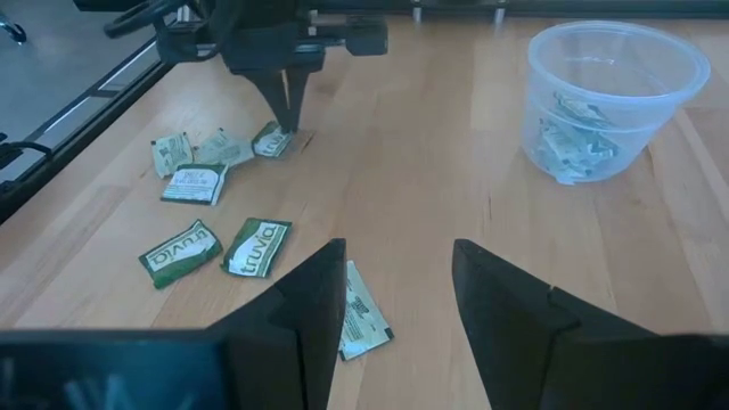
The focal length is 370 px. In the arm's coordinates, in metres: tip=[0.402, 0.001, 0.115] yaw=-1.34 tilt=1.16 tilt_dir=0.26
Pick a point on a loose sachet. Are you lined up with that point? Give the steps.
Loose sachet: pixel (363, 313)
Where the gripper would land, going straight down: (398, 405)
Gap right in the picture ≈ -0.018 m
Gap up in the picture ≈ 0.051 m
Picture right, in the arm's axes = (cos(yaw), sin(yaw)) = (cos(-1.34), sin(-1.34)) = (0.229, -0.973)
Picture up, in the arm's axes = (-sin(yaw), cos(yaw)) = (0.973, 0.229)
Move = gap right × picture right + gap up × picture up = -0.018 × (0.229, -0.973) + 0.051 × (0.973, 0.229) = (0.046, 0.029) m
New position = tip + move = (0.402, 0.001) + (0.046, 0.029) = (0.448, 0.030) m
Length of the move = √(0.046² + 0.029²) = 0.054 m
Lined up (within 0.02 m)? 0.054 ≥ 0.02, so no
